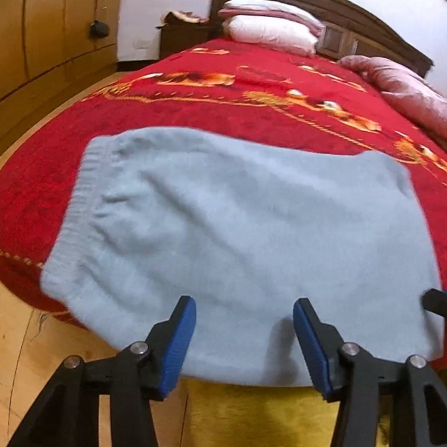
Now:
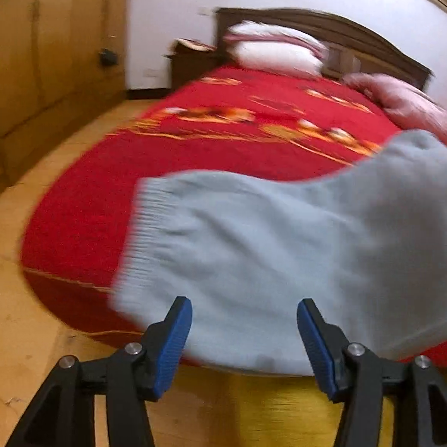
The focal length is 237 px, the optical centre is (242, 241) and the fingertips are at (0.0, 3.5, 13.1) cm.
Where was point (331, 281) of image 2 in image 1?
[307, 267]
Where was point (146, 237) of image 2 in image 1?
[83, 204]
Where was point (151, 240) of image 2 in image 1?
[88, 208]
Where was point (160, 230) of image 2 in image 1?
[98, 196]
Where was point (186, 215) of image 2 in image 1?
[131, 178]
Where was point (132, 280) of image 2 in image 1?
[62, 256]
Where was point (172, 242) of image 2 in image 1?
[109, 210]
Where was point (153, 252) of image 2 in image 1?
[87, 223]
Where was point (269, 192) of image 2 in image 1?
[233, 152]
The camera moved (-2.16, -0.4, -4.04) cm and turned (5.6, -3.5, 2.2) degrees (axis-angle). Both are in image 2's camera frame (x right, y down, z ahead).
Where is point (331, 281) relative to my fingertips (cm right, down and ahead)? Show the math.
Same point in image 1: (307, 267)
Lens distortion: small
Corrected for the turn = (307, 267) rotated by (-5.6, 3.5, -2.2) degrees = (325, 289)
Shift in y = 289 − 281 = 8 px, too small to triangulate
Depth by eye ≈ 18.4 cm
Right of the camera ≈ 7.3 cm
Down from the camera ≈ 3.3 cm
From the fingertips = (right, down, depth) − fingertips = (7.3, 3.3, 18.4) − (0.0, 3.5, 13.1) = (7.3, -0.2, 5.3) cm
Between the fingers? no
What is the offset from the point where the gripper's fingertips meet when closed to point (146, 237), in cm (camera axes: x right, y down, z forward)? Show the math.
Same point in image 1: (83, 204)
Lens distortion: too large to triangulate
Depth by eye ≈ 17.5 cm
Right of the camera ≈ -7.5 cm
Down from the camera ≈ -0.3 cm
From the fingertips = (right, down, depth) − fingertips = (-7.5, -0.3, 17.5) − (0.0, 3.5, 13.1) = (-7.5, -3.8, 4.4) cm
Between the fingers? no
